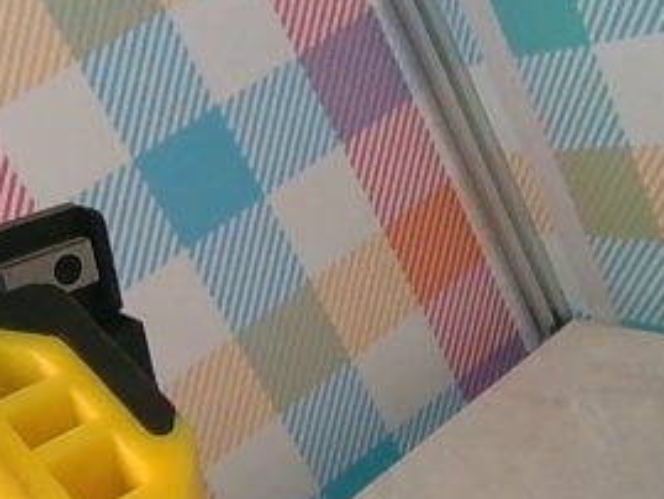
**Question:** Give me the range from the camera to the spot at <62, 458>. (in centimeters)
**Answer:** Relative to the camera, the spot at <62, 458> sits at a depth of 12.1 cm.

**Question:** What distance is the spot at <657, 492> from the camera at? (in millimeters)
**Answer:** From the lens, the spot at <657, 492> is about 680 mm away.

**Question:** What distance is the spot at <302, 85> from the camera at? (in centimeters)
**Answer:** In this image, the depth of the spot at <302, 85> is roughly 85.7 cm.

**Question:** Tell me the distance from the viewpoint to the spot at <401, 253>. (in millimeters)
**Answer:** From the viewpoint of this photo, the spot at <401, 253> is 919 mm away.

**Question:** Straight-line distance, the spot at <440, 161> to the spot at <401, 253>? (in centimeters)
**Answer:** The estimated distance from the spot at <401, 253> to the spot at <440, 161> is 9.4 cm.

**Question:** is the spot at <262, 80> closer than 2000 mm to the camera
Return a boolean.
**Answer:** true

